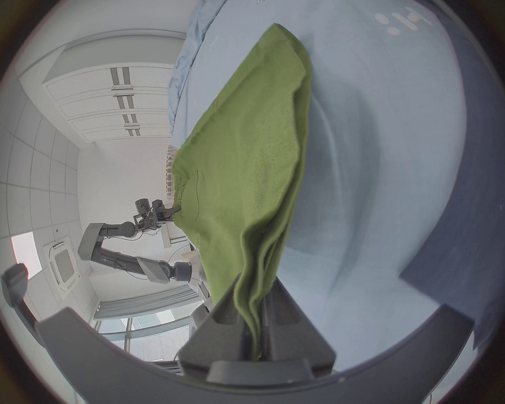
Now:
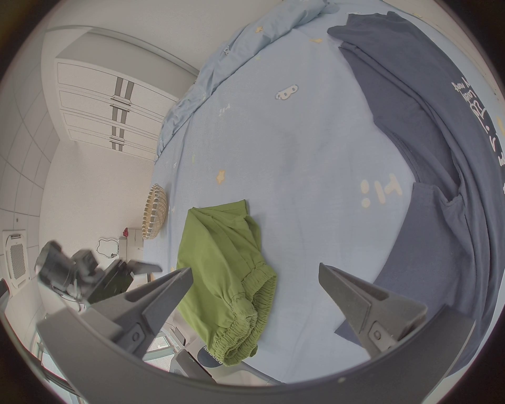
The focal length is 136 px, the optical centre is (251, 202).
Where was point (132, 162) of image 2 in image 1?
[153, 143]
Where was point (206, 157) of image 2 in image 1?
[204, 91]
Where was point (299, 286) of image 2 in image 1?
[328, 187]
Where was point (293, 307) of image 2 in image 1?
[321, 230]
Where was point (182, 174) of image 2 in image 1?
[189, 124]
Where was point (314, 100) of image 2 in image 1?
out of view
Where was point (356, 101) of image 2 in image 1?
out of view
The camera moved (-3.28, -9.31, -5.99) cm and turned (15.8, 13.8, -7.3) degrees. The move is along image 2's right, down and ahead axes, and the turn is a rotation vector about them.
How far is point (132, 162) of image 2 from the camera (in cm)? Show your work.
In image 1: (153, 143)
Lens distortion: too large to triangulate
Depth by eye ~ 196.6 cm
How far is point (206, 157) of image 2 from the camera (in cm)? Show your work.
In image 1: (204, 91)
Lens distortion: too large to triangulate
Depth by eye ~ 39.3 cm
